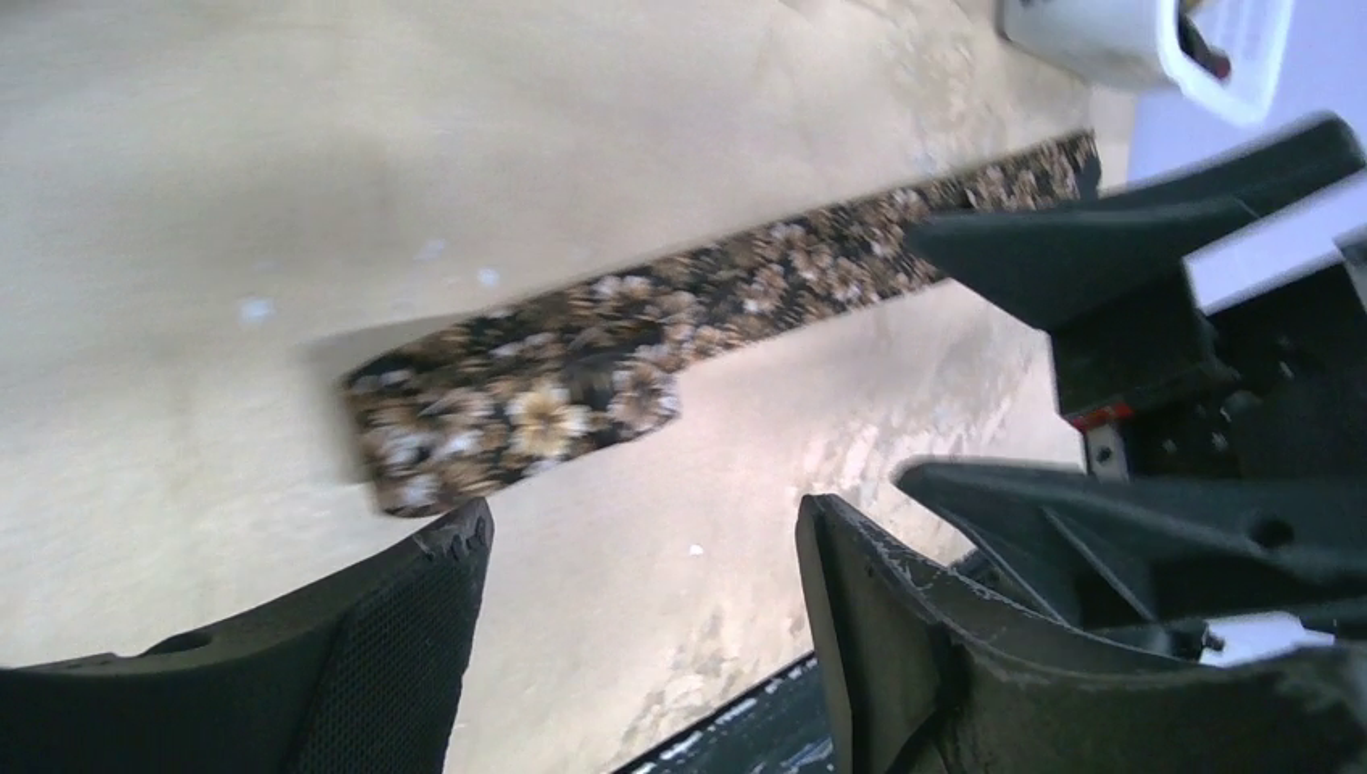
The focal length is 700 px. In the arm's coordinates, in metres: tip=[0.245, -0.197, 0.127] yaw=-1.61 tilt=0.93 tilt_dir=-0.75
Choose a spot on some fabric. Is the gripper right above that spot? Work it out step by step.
Fabric: at (534, 386)
Where the gripper would land: (487, 440)
Offset right in the image ~ 0.015 m
Offset up in the image ~ 0.015 m
Image right, in the arm's axes = (cos(yaw), sin(yaw)) = (cos(-1.61), sin(-1.61)) = (-0.039, -0.999)
Image up, in the arm's axes = (-sin(yaw), cos(yaw)) = (0.999, -0.039)
Move = offset right * image right + offset up * image up = 0.015 * (-0.039, -0.999) + 0.015 * (0.999, -0.039) = (0.014, -0.016) m
Goal = tip + move = (0.245, -0.197) + (0.014, -0.016) = (0.259, -0.213) m
Length of the move = sqrt(0.014**2 + (-0.016)**2) = 0.021 m
Lined up (within 0.02 m)? 0.021 >= 0.02, so no
